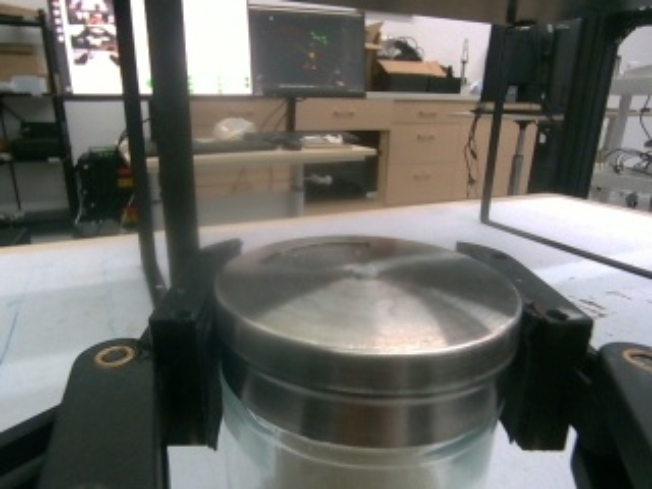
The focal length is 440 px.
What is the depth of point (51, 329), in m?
0.258
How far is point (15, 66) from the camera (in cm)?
240.3
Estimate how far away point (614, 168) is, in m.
1.628
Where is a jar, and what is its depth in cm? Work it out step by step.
Location: (369, 320)
Edge pixels: (223, 362), (508, 362)
Size in the image = 508 - 223 = 285 px
Actual size ≈ 4.7 cm
Depth = focal length * actual size / size in the image = 440 * 4.7 / 285 = 7.3 cm
